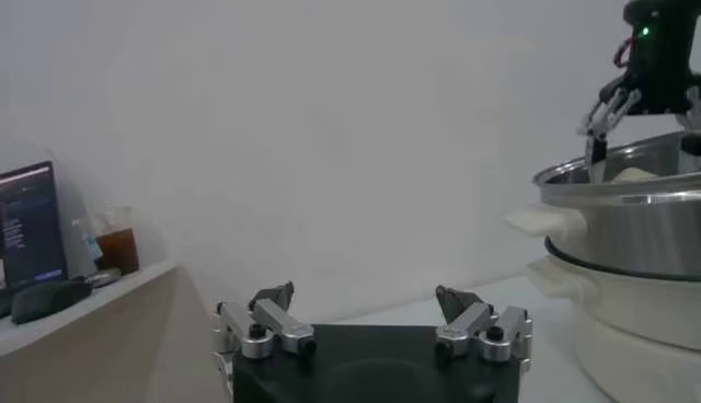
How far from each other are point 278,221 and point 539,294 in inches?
18.90

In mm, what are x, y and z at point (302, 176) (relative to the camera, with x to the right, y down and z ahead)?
(-94, -50, 685)

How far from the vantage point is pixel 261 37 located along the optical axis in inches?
25.77

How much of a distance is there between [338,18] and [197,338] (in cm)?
68.9

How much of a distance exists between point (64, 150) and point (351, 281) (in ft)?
2.035

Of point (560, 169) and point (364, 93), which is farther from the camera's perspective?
point (364, 93)

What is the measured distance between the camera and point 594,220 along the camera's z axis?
29.4 cm

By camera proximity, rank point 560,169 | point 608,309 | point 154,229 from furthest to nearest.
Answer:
1. point 154,229
2. point 560,169
3. point 608,309

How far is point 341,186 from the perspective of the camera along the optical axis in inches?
26.97

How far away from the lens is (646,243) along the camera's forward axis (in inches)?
10.36

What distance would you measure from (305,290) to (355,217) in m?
0.179

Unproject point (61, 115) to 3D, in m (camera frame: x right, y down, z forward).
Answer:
(-0.563, -0.169, 0.690)

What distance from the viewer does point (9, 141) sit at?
0.705 meters

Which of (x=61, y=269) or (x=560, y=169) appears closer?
(x=560, y=169)

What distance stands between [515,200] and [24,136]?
95.9 centimetres

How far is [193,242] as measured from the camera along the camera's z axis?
28.08 inches

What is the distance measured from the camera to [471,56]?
644mm

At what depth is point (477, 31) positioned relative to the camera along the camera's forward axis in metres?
0.639

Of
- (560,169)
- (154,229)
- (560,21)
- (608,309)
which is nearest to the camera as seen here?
(608,309)

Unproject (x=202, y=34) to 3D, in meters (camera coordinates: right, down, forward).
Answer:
(-0.276, -0.309, 0.657)

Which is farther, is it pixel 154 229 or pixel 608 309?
pixel 154 229

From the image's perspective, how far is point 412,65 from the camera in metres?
0.651

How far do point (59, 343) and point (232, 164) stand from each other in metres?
0.544
